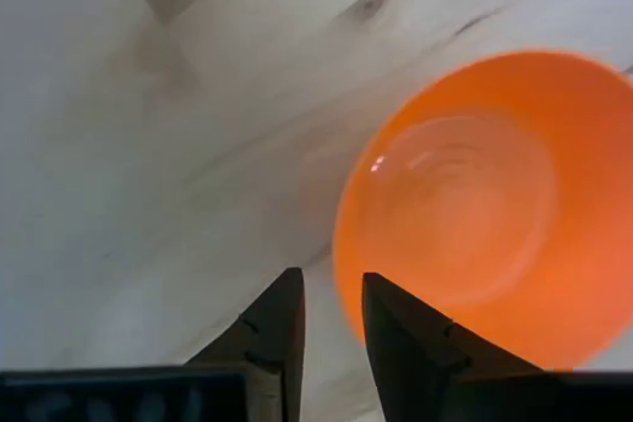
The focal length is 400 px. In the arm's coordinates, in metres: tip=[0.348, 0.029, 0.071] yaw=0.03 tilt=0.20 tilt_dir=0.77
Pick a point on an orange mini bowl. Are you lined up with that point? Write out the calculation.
Orange mini bowl: at (509, 213)
Spot straight below the gripper: (304, 232)
Offset right in the picture ≈ 0.090 m
Offset up in the picture ≈ 0.007 m
Picture right, in the arm's axes = (cos(yaw), sin(yaw)) = (cos(0.03), sin(0.03)) = (1.000, 0.030)
Picture up, in the arm's axes = (-sin(yaw), cos(yaw)) = (-0.030, 1.000)
Move = offset right × picture right + offset up × picture up = 0.090 × (1.000, 0.030) + 0.007 × (-0.030, 1.000) = (0.090, 0.010) m
Target = tip + move = (0.348, 0.029) + (0.090, 0.010) = (0.438, 0.039) m
Distance to move = √(0.090² + 0.010²) = 0.091 m
Lined up (within 0.02 m)? 0.091 ≥ 0.02, so no
